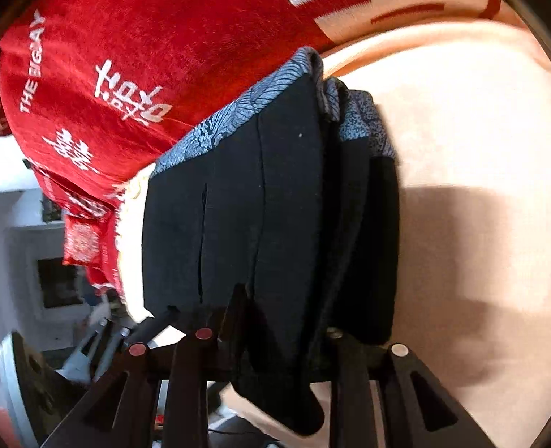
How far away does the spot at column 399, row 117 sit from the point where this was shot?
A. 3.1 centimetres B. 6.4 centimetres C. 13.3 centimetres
C
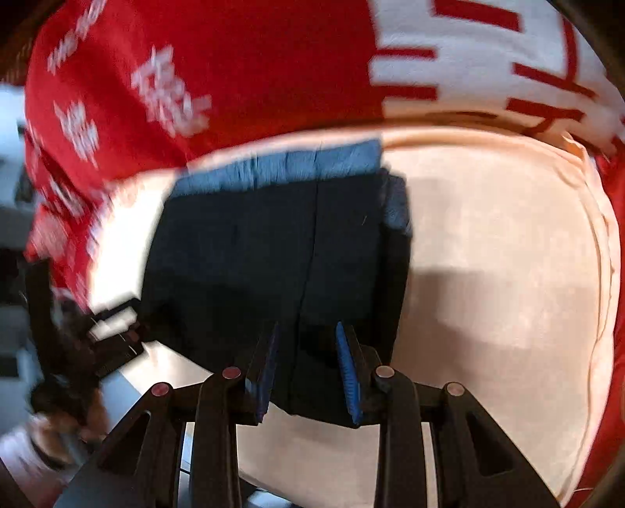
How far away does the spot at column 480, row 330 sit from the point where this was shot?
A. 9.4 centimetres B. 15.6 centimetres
B
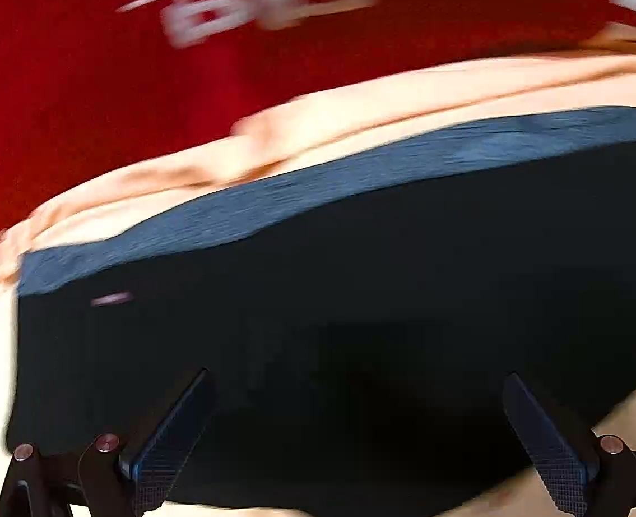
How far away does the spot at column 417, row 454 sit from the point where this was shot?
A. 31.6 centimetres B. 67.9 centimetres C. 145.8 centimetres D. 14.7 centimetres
D
